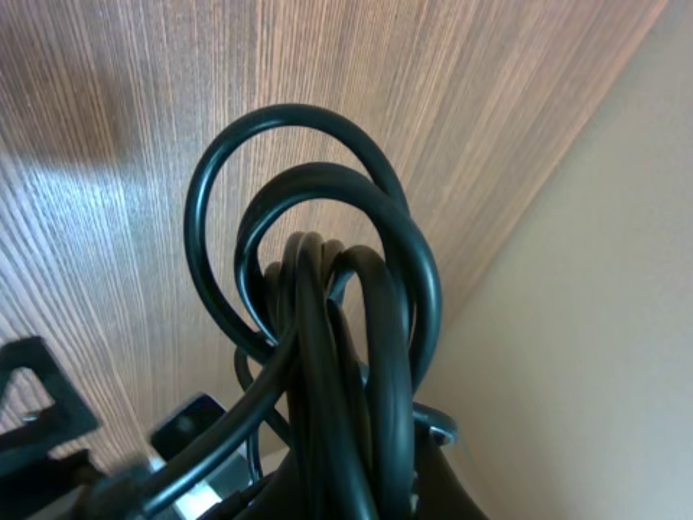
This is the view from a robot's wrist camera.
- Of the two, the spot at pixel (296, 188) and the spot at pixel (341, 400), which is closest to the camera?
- the spot at pixel (341, 400)
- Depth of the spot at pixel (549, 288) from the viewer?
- 0.610 m
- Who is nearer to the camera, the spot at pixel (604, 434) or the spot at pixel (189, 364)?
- the spot at pixel (189, 364)
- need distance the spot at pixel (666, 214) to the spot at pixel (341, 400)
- 0.505 m
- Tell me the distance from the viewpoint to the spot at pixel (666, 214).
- 0.455 m
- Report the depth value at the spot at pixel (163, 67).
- 0.240 m
